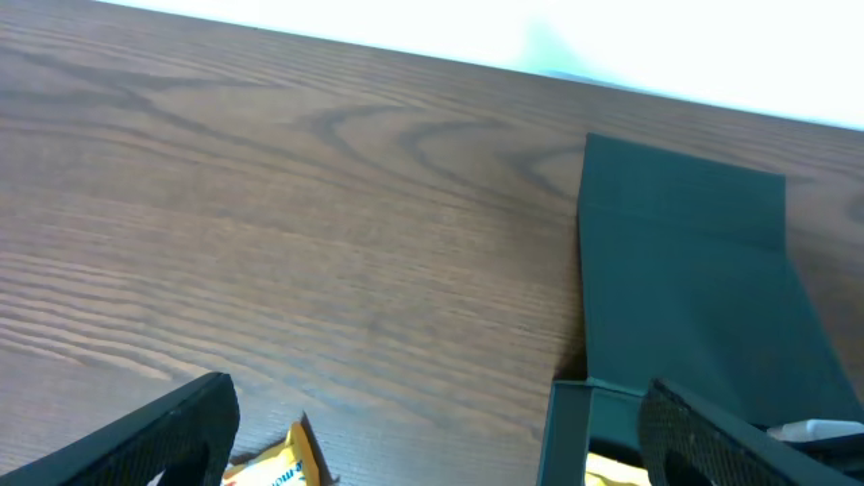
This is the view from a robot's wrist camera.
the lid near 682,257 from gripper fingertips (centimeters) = 36
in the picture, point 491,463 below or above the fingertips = below
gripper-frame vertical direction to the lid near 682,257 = down
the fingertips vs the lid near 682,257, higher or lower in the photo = lower
